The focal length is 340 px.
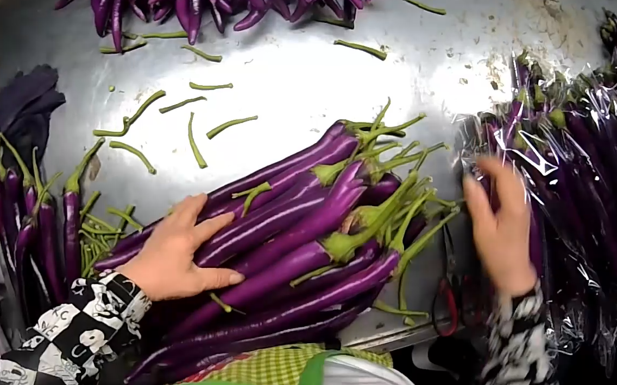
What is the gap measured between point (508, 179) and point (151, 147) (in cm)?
48.0

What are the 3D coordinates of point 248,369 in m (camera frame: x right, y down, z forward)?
(-0.051, 0.165, 0.277)

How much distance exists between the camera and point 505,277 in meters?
0.300

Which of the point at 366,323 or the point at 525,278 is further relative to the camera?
the point at 366,323

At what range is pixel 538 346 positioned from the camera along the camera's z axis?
0.282 m

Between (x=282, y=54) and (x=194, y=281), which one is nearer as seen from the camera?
(x=194, y=281)

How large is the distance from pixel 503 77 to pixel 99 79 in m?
0.708

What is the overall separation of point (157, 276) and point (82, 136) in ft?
1.054

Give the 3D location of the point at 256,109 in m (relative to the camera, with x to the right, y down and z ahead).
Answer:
(-0.073, -0.122, 0.474)

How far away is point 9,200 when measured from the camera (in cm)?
41.8

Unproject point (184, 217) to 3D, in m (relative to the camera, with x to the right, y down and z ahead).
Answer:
(-0.151, 0.030, 0.388)

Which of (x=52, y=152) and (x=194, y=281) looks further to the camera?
(x=52, y=152)

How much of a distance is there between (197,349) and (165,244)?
14.3cm

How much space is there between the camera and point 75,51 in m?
0.446

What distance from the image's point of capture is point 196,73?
463mm

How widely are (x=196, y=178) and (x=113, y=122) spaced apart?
0.170 meters

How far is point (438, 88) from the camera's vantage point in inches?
19.54

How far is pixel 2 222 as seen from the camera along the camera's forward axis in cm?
42.1

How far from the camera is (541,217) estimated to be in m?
0.399

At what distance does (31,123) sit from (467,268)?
76.5cm

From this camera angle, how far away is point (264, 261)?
1.186ft
